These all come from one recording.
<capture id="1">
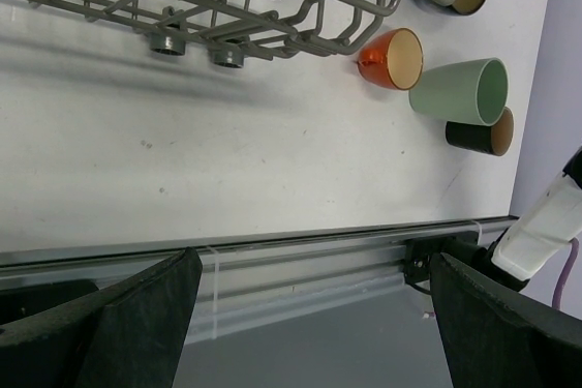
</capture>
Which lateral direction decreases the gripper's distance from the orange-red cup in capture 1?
right

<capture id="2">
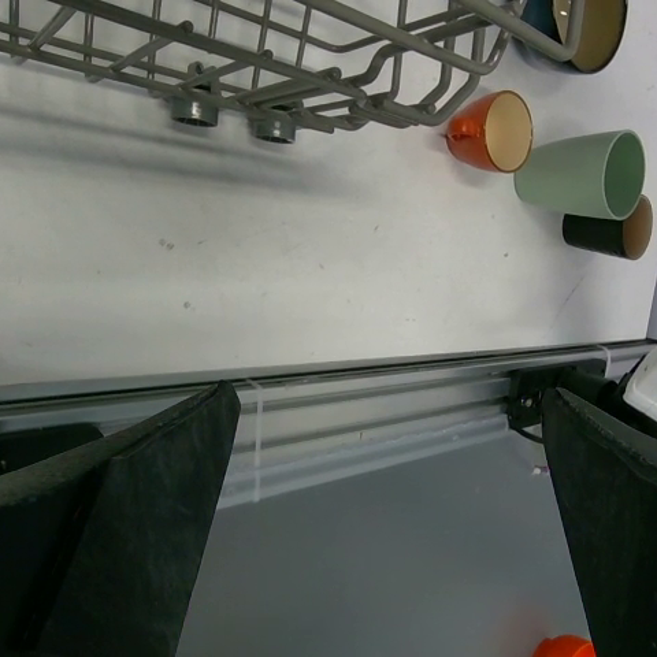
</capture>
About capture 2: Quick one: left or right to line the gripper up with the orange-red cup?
right

